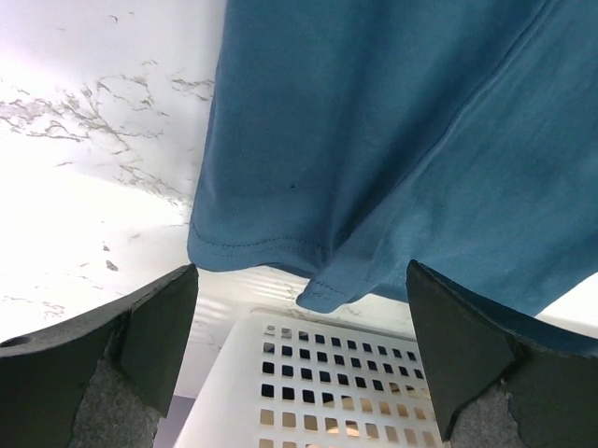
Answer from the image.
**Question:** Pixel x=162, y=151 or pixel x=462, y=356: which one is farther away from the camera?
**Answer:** Pixel x=162, y=151

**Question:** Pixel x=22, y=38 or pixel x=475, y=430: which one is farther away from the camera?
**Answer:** Pixel x=22, y=38

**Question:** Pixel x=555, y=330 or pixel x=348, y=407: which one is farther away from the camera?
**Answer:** Pixel x=348, y=407

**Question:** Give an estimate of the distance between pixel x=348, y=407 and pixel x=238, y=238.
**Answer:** 0.102 m

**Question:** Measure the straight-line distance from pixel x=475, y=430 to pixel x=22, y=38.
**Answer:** 0.191 m

